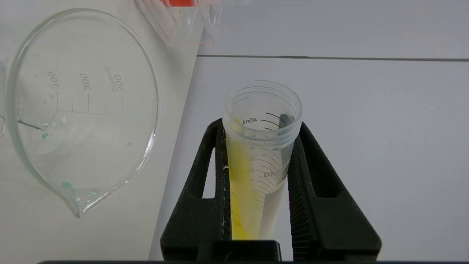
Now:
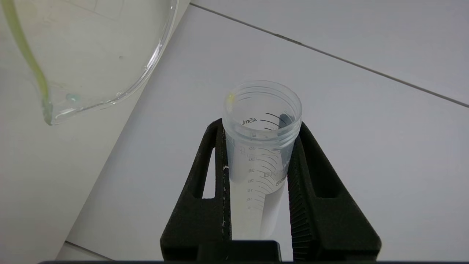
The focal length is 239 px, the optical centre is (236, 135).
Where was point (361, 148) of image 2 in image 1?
[401, 142]
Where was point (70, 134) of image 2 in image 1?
[121, 199]
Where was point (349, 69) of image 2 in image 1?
[365, 65]
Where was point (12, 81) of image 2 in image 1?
[69, 173]
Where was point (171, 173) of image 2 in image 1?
hidden
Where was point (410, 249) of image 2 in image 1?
out of view
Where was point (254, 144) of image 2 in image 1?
moved
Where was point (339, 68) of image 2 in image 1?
[354, 68]
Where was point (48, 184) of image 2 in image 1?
[113, 245]
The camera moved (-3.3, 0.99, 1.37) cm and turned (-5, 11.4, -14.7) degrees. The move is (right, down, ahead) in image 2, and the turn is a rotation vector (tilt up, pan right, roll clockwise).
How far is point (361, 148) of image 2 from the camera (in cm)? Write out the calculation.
Same point in image 1: (401, 142)
Lens distortion: small
Corrected for the turn = (401, 142) rotated by (5, -11.4, 14.7) degrees = (335, 153)
Shift in x = 335 - 361 = -26 px
Pixels from centre = 335 - 236 = 99 px
Depth = (focal length * move right - pixels from centre * move ahead) / shift = (239 * (-3.3) - 99 * 1.37) / (-26) = (-788.7 - 135.63) / (-26) = -924.33 / (-26) = 35.6 cm
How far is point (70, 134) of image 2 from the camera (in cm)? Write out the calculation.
Same point in image 1: (121, 199)
Lens distortion: small
Corrected for the turn = (121, 199) rotated by (5, -11.4, 14.7) degrees = (46, 143)
Shift in x = 46 - 70 = -24 px
Pixels from centre = 46 - 236 = -190 px
Depth = (focal length * move right - pixels from centre * move ahead) / shift = (239 * (-3.3) - (-190) * 1.37) / (-24) = (-788.7 - (-260.3)) / (-24) = -528.4 / (-24) = 22.0 cm
